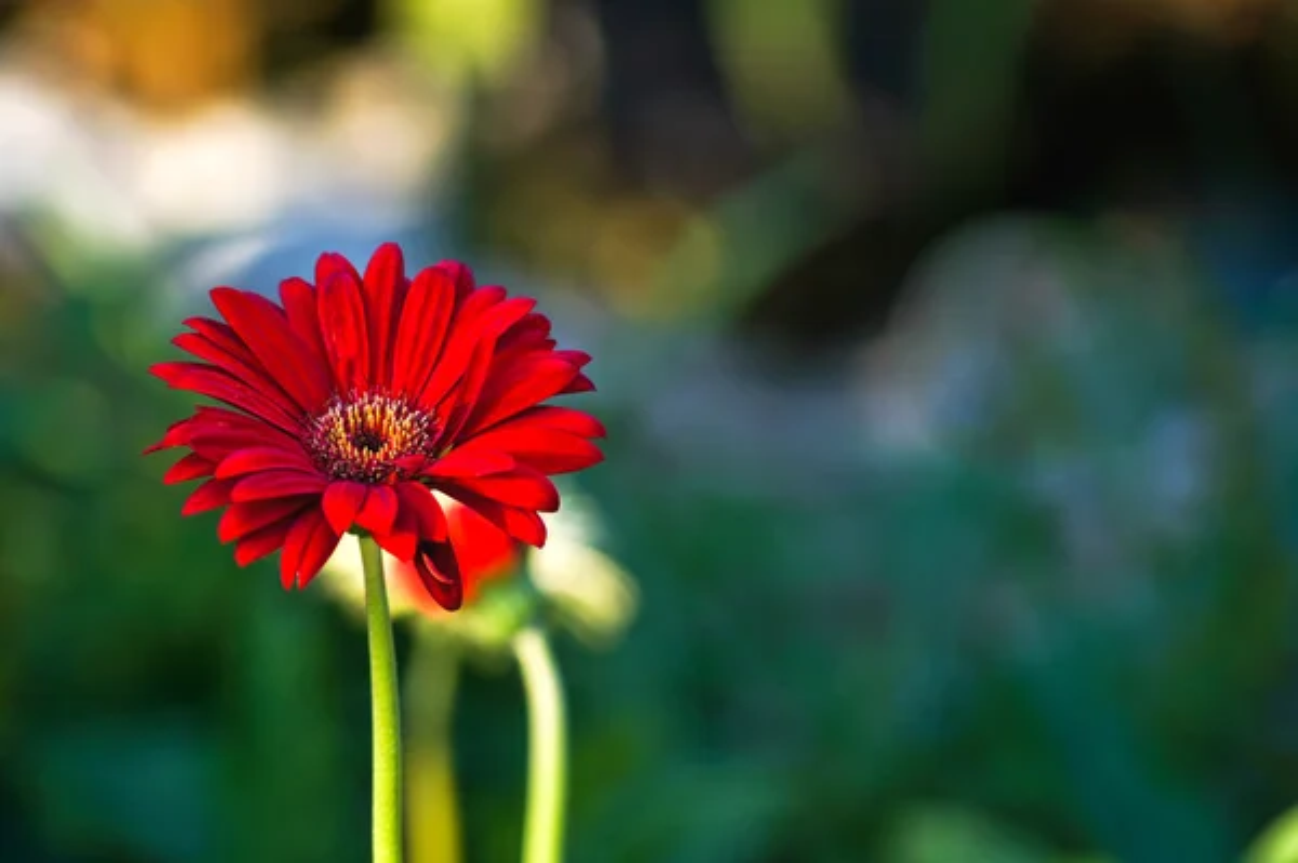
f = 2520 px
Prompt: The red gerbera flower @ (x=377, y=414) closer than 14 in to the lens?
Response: no

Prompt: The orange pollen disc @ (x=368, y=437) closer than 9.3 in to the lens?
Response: no

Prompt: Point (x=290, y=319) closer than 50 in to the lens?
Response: yes

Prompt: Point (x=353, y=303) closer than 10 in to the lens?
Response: no

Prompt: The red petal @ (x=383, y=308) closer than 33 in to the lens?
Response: yes

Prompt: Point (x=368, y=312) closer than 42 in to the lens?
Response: yes

